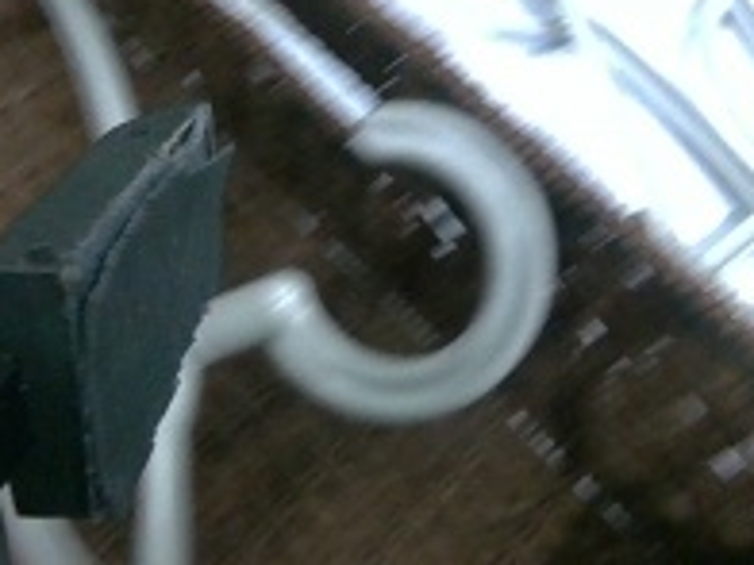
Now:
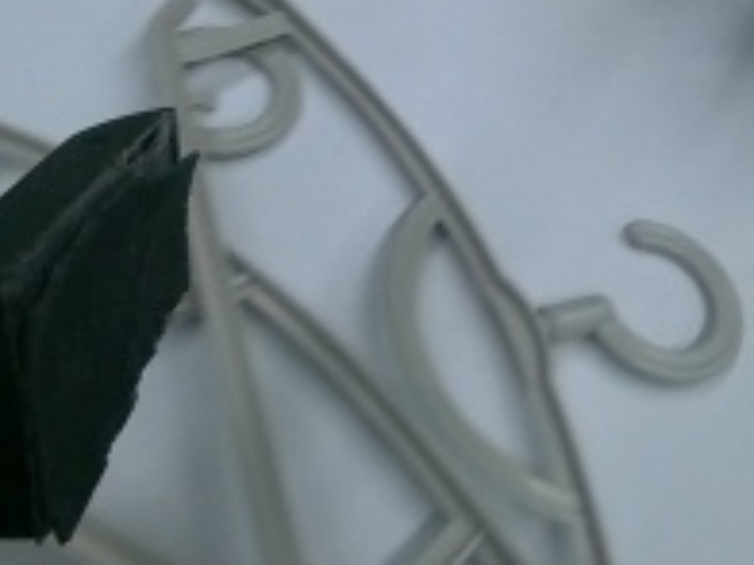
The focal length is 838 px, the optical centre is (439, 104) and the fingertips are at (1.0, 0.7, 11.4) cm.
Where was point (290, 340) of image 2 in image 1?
[625, 75]
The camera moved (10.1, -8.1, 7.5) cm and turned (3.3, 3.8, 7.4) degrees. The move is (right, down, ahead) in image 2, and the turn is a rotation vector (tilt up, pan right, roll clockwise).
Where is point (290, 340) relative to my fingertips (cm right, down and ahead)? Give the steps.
Same point in image 1: (625, 75)
Lens distortion: small
Corrected for the turn = (625, 75) rotated by (-3.3, -3.8, -7.4) degrees = (565, 103)
Disparity in x = 565 − 290 = 275 px
Pixels from centre = 565 − 439 = 126 px
Depth = (focal length × move right − pixels from centre × move ahead) / disparity = (838 × 10.1 − 126 × 7.5) / 275 = (8463.8 − 945) / 275 = 7518.8 / 275 = 27.3 cm
Right of the camera = (x − centre x) × depth / focal length = (290 − 439) × 27.3 / 838 = -4.9 cm
Down from the camera = (y − centre y) × depth / focal length = (340 − 104) × 27.3 / 838 = 7.7 cm
Offset = (right, down, depth) − fingertips = (-4.9, 7.7, 27.3) − (1.0, 0.7, 11.4) = (-5.9, 7.0, 15.9) cm
Between the fingers? no
